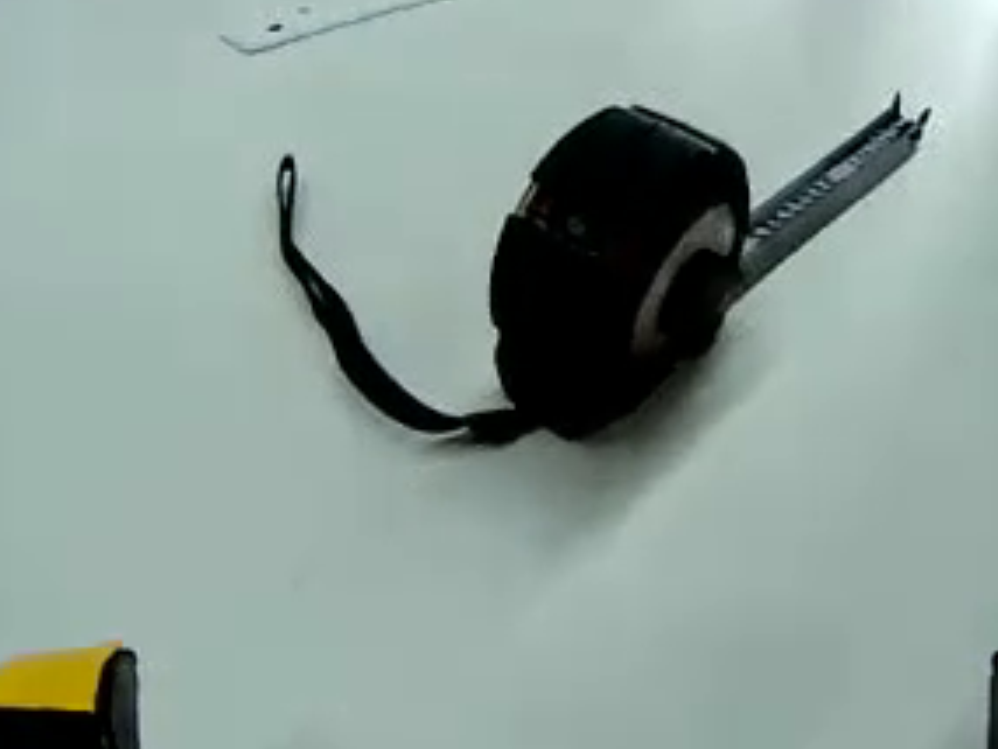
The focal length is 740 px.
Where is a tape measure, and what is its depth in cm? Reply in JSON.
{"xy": [632, 243], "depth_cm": 18.5}
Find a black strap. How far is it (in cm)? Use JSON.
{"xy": [491, 425], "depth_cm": 21.7}
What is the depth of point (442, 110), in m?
0.365
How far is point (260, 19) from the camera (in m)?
0.447
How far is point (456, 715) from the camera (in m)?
0.156
